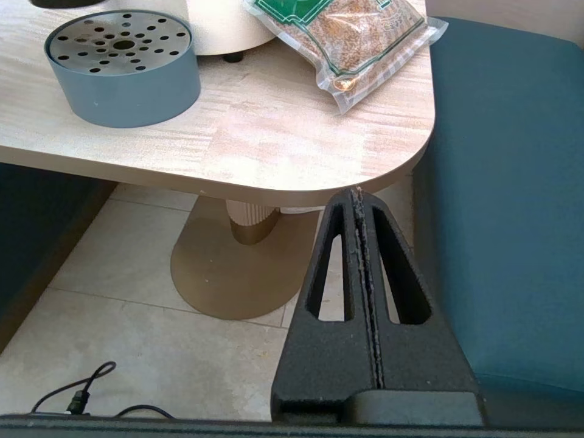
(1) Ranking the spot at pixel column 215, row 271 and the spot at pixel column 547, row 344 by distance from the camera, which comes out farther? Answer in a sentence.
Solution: The spot at pixel column 215, row 271 lies farther out.
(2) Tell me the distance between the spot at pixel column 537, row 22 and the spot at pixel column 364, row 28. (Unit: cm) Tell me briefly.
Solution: About 118.4 centimeters apart.
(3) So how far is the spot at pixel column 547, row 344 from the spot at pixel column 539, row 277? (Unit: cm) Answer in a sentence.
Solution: My estimate is 11.2 centimeters.
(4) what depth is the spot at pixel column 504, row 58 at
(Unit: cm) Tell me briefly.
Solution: Somewhere near 102.6 centimeters.
